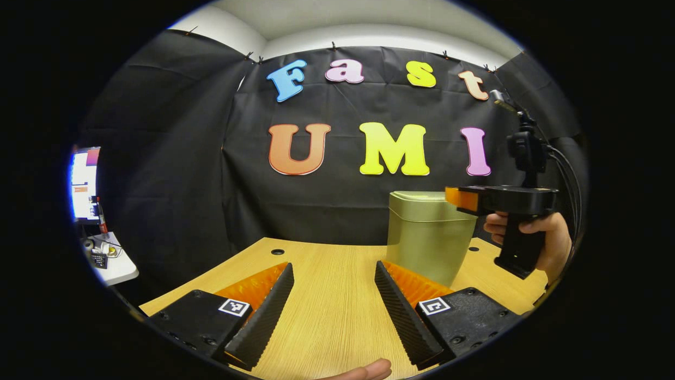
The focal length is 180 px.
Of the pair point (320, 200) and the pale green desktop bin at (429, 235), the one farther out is point (320, 200).
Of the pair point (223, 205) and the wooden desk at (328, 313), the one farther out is point (223, 205).
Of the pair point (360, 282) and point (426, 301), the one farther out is point (360, 282).
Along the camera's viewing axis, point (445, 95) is 75 centimetres out.
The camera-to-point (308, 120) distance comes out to 79 centimetres.
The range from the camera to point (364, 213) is 76 centimetres.
